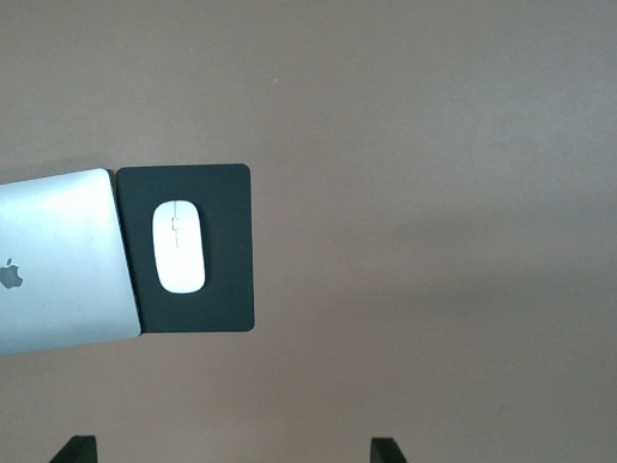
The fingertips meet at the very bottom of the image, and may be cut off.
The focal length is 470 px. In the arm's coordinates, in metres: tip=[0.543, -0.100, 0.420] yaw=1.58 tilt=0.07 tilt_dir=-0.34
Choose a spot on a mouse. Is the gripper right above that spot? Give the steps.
Mouse: pixel (177, 239)
Going straight down, the gripper lands at: (262, 283)
Gap right in the image: about -0.102 m
Gap up in the image: about 0.059 m
Image right, in the arm's axes = (cos(yaw), sin(yaw)) = (cos(1.58), sin(1.58)) = (-0.009, 1.000)
Image up, in the arm's axes = (-sin(yaw), cos(yaw)) = (-1.000, -0.009)
Move = gap right * image right + gap up * image up = -0.102 * (-0.009, 1.000) + 0.059 * (-1.000, -0.009) = (-0.058, -0.103) m
Target = tip + move = (0.543, -0.100) + (-0.058, -0.103) = (0.485, -0.203) m
Distance to move = sqrt((-0.058)^2 + (-0.103)^2) = 0.118 m
Lined up (within 0.02 m)? 0.118 >= 0.02, so no
